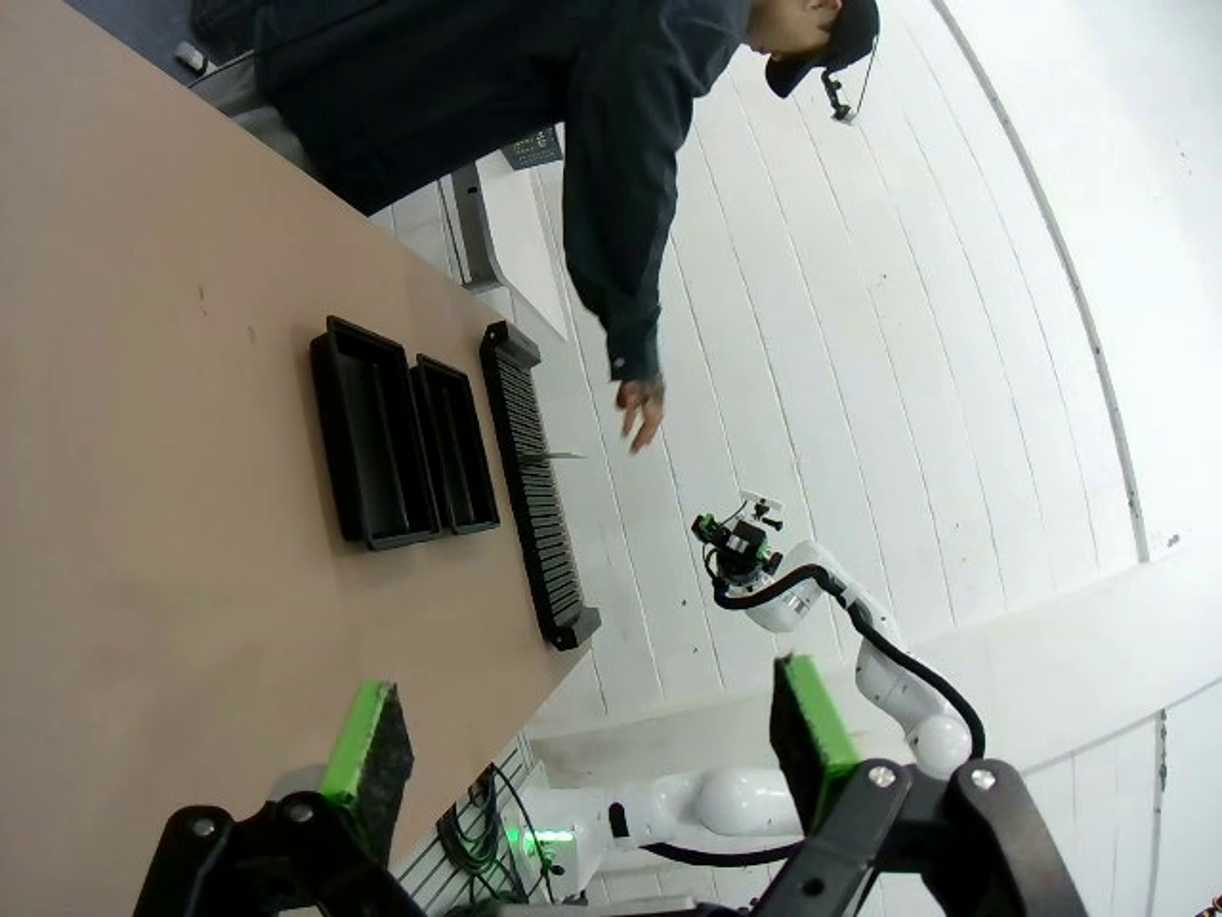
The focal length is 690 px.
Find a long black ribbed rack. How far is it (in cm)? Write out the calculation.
Pixel: (506, 352)
Endpoints: (501, 324), (575, 646)
Size in the image = sqrt((575 - 501)^2 + (646 - 324)^2) = 330 px
Actual size ≈ 46.7 cm
Distance = focal length * actual size / size in the image = 690 * 46.7 / 330 = 97.6 cm
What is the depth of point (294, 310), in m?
0.506
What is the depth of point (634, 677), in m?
2.092
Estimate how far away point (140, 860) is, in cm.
23.1
